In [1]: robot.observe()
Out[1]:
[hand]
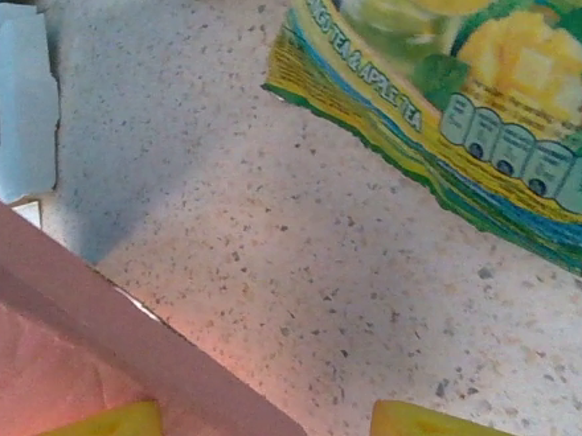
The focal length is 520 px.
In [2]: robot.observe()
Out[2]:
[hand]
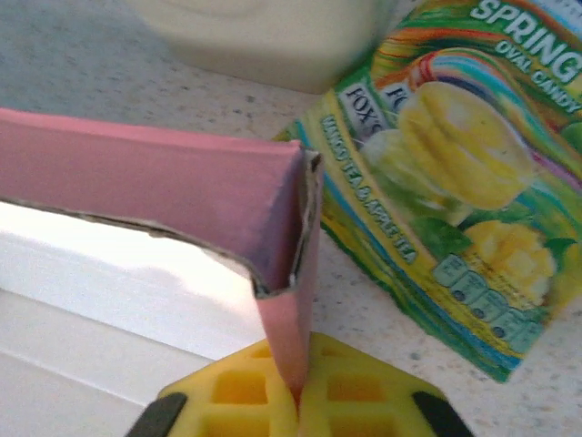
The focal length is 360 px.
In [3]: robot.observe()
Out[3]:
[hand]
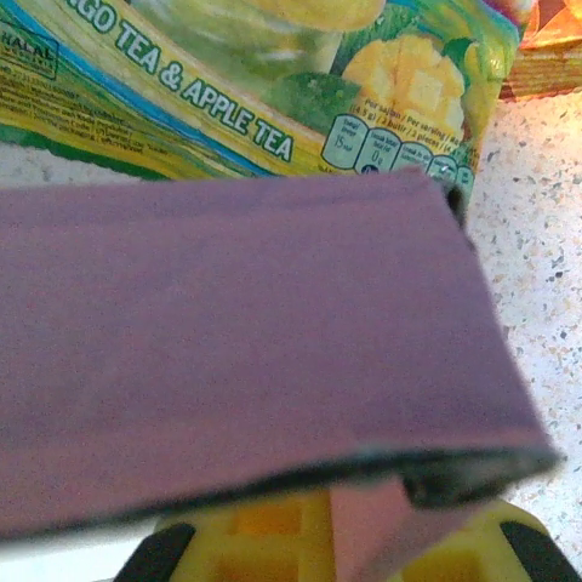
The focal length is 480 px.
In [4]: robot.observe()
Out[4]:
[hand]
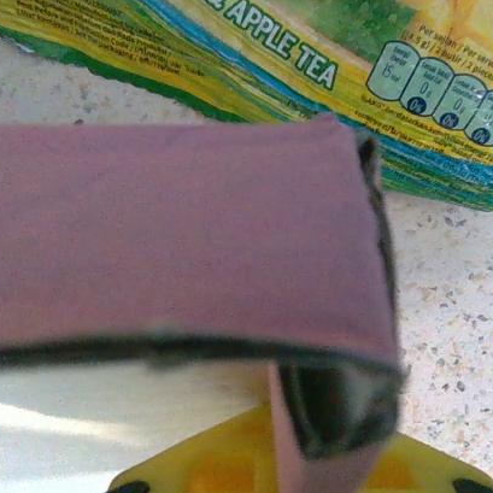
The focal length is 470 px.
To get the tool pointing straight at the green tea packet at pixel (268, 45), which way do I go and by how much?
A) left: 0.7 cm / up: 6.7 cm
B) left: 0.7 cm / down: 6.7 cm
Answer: A
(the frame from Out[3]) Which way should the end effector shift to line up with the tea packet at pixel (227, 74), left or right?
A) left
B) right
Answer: A
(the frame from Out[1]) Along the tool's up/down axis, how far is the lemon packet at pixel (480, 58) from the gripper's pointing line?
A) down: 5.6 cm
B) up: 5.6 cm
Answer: B
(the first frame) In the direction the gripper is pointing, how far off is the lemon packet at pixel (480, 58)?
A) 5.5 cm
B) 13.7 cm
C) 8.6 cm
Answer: A
